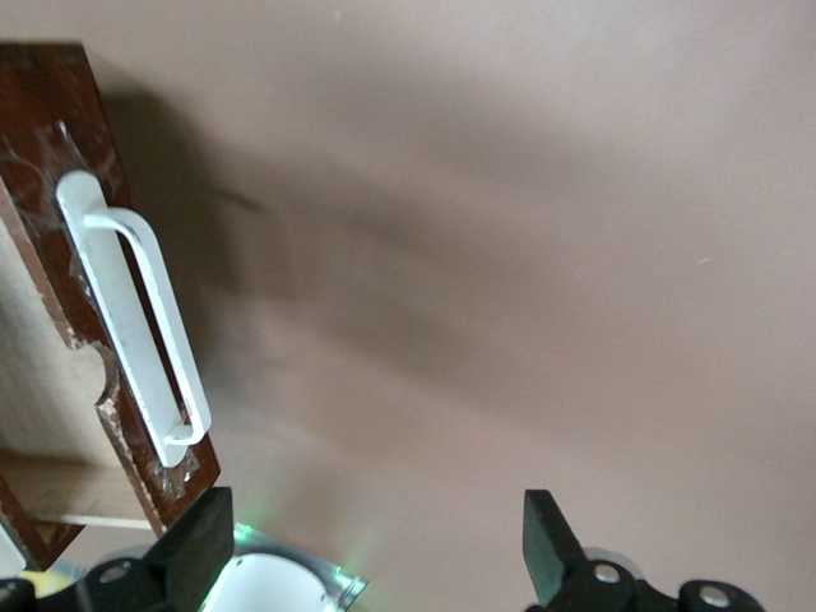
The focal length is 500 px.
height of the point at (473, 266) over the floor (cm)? 0 cm
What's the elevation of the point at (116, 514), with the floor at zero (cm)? 18 cm
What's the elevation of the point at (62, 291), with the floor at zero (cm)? 18 cm
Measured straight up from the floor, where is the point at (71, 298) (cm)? 18 cm
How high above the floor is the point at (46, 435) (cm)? 14 cm
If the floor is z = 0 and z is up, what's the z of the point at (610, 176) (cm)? 0 cm
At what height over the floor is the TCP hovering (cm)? 28 cm
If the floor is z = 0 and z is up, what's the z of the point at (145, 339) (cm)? 15 cm
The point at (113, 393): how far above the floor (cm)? 18 cm
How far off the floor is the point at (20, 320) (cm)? 14 cm
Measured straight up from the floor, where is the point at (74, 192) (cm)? 15 cm
